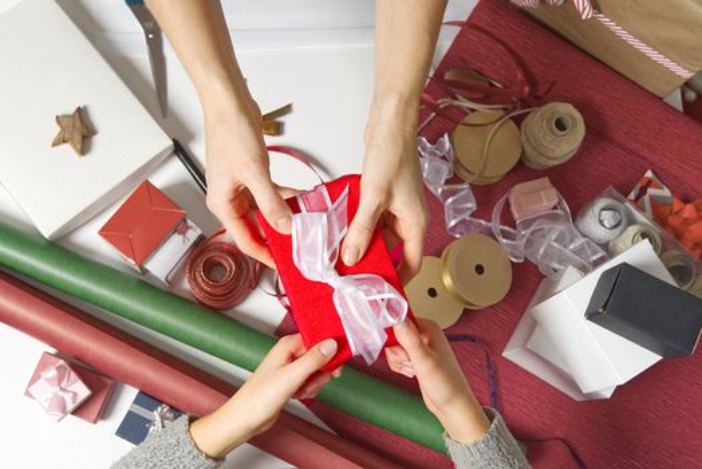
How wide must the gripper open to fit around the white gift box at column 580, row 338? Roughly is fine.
Best guess: 6 inches.
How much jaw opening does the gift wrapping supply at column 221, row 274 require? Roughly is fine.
The gift wrapping supply at column 221, row 274: about 3 inches.
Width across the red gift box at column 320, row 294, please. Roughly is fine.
It's about 5 inches across.
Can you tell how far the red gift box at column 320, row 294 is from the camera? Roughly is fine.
The red gift box at column 320, row 294 sits about 36 inches away.
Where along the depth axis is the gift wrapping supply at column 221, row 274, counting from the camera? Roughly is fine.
44 inches.
